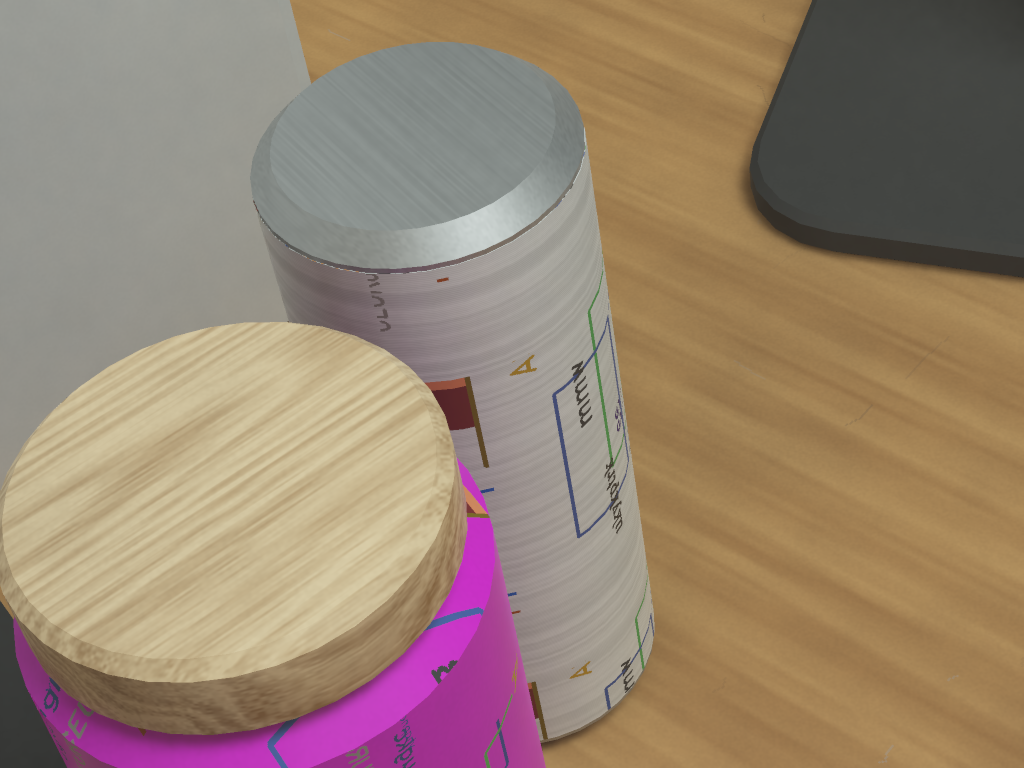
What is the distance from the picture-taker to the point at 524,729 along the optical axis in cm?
30.6

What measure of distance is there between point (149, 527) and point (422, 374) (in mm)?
74

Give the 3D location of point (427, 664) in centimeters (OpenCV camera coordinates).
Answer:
(-1.1, 3.6, 27.2)

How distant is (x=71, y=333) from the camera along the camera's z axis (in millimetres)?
464

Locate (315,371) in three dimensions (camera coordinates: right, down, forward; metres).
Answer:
(-0.026, -0.002, 0.285)

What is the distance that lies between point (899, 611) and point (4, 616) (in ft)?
0.61

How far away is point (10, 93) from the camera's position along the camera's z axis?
0.42 metres

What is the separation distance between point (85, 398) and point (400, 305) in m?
0.06

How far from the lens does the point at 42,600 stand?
0.26 m

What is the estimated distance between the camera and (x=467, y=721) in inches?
11.10

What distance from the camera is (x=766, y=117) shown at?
20.34 inches

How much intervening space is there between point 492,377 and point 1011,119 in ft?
0.70

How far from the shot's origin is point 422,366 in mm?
332

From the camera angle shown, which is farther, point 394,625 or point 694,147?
point 694,147

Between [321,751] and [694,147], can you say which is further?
[694,147]

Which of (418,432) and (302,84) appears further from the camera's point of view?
(302,84)

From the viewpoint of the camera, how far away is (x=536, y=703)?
0.40m
